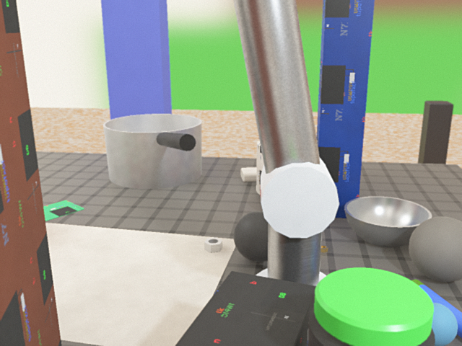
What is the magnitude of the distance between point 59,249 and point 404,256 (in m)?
0.406

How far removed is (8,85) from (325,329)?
0.217 meters

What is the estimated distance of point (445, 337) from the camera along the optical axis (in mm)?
377

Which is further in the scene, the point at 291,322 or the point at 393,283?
the point at 291,322

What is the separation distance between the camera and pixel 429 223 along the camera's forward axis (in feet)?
1.582

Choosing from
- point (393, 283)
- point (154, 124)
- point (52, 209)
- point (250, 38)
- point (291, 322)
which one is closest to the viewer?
point (393, 283)

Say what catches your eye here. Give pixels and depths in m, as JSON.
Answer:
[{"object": "pot", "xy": [148, 153], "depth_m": 0.760}, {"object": "plug", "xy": [248, 174], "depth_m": 0.802}]

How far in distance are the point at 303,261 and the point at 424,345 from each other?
0.157 metres

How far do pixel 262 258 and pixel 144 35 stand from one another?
1.646 m

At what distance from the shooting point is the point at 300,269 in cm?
39.3

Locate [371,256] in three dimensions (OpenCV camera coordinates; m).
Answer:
(0.162, 0.096, 0.548)

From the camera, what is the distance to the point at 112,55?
2013 millimetres

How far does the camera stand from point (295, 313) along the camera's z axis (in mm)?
309

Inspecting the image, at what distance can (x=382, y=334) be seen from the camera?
22.7 centimetres

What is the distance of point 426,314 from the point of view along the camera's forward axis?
237 mm

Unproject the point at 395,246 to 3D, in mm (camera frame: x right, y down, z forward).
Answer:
(193, 86, 556)

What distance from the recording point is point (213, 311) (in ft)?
1.023

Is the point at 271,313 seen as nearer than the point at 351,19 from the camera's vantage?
Yes
